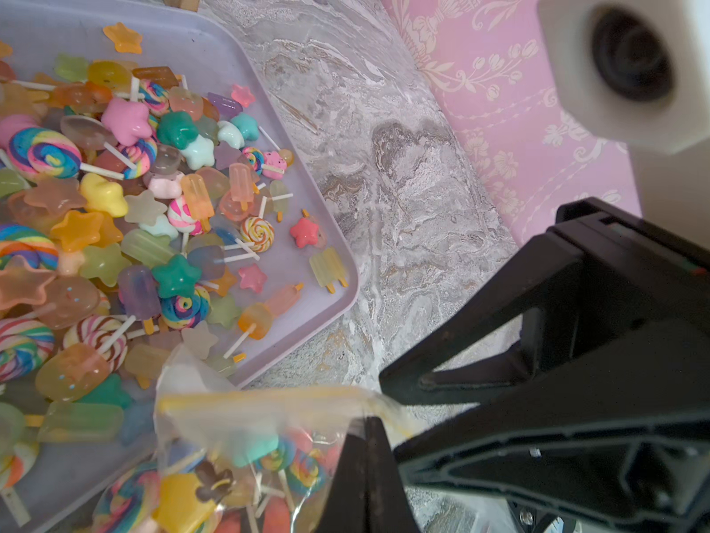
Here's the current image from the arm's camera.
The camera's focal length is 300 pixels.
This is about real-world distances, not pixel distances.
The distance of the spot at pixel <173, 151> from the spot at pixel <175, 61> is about 10.1 cm.
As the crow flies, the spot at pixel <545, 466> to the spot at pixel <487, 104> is 58.3 cm.
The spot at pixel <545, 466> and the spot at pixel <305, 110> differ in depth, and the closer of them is the spot at pixel <545, 466>.
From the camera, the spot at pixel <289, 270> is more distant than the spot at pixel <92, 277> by 8.8 cm.
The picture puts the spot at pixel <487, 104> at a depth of 53.3 cm.
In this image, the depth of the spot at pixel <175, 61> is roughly 24.2 cm.
